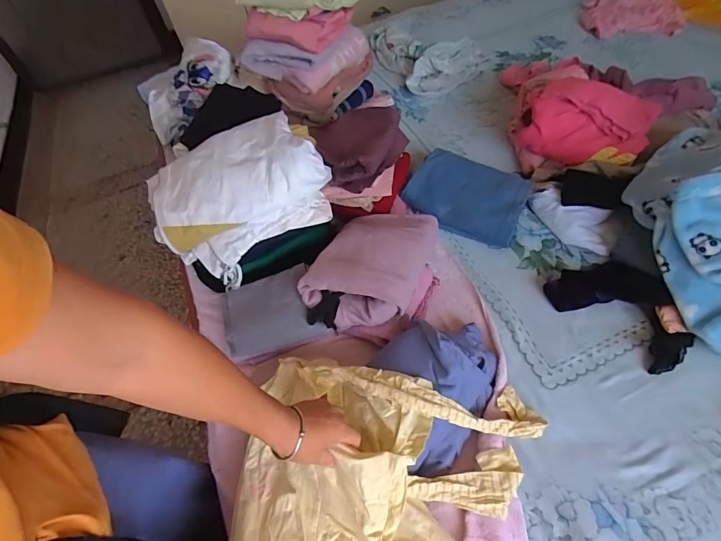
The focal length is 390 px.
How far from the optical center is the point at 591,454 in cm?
61.0

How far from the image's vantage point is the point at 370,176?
788 mm

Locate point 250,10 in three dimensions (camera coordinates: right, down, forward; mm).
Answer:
(-290, -688, 1047)

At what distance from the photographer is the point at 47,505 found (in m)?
0.342

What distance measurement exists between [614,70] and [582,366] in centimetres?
76.8

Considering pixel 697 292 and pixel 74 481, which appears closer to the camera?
pixel 74 481

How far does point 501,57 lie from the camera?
4.367 feet

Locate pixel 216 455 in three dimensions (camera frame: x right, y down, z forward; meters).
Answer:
(-0.240, 0.309, 0.655)

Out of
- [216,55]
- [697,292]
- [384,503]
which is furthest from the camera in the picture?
[216,55]

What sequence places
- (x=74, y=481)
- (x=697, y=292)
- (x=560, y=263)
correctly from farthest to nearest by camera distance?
(x=560, y=263) → (x=697, y=292) → (x=74, y=481)

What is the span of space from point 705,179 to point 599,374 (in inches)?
14.92

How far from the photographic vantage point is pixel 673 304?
0.711m

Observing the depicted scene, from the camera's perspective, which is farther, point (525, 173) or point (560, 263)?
point (525, 173)

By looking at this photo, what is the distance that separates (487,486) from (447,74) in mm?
1260

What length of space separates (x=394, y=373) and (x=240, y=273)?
388mm

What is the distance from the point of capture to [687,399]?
0.648 meters

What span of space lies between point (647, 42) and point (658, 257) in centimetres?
108.8

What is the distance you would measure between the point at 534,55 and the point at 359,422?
53.66 inches

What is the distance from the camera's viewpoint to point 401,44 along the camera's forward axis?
1.436 meters

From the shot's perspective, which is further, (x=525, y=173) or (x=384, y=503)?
(x=525, y=173)

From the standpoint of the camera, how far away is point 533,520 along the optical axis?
0.574 meters

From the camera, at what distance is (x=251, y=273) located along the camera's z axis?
825mm

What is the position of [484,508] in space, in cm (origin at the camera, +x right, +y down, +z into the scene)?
(17.4, 33.5, 54.7)
